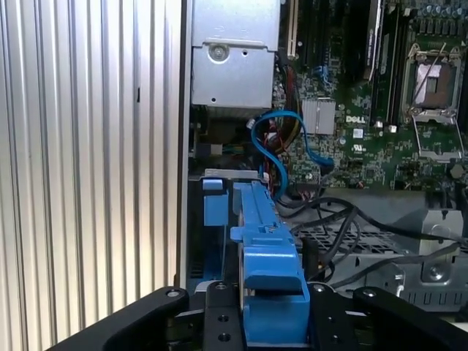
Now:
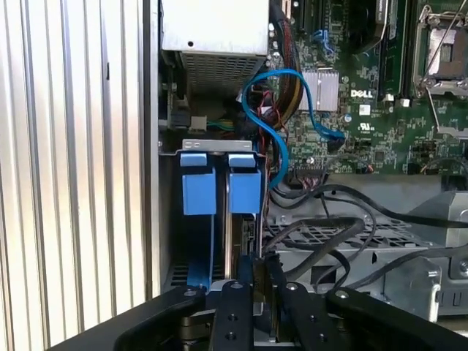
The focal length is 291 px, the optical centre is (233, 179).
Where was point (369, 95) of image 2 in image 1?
[362, 120]
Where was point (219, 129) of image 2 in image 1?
[231, 153]
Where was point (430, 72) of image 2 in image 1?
[417, 101]
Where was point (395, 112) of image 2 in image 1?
[385, 136]
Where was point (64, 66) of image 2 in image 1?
[103, 92]
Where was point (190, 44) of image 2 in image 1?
[213, 100]
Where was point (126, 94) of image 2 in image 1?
[153, 116]
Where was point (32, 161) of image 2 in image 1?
[74, 170]
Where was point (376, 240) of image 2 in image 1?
[361, 246]
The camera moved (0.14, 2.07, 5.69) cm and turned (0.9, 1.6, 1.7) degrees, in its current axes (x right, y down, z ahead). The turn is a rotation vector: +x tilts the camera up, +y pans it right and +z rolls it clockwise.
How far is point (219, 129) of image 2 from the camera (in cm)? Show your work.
In image 1: (231, 153)
Lens distortion: small
Corrected for the turn = (231, 153) rotated by (-0.9, -1.6, -1.7) degrees = (222, 158)
Shift in y = 158 − 129 = 29 px
Pixels from centre = 158 − 179 = -21 px
Depth = (focal length × move down − pixels from centre × move ahead) ÷ shift = (291 × 2.07 − (-21) × 5.69) ÷ 29 = (602.37 − (-119.49)) ÷ 29 = 721.86 ÷ 29 = 24.9 cm
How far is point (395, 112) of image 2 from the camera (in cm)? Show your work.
In image 1: (385, 136)
Lens distortion: small
Corrected for the turn = (385, 136) rotated by (-0.9, -1.6, -1.7) degrees = (373, 137)
Shift in y = 137 − 112 = 25 px
Pixels from centre = 137 − 179 = -42 px
Depth = (focal length × move down − pixels from centre × move ahead) ÷ shift = (291 × 2.07 − (-42) × 5.69) ÷ 25 = (602.37 − (-238.98)) ÷ 25 = 841.35 ÷ 25 = 33.7 cm
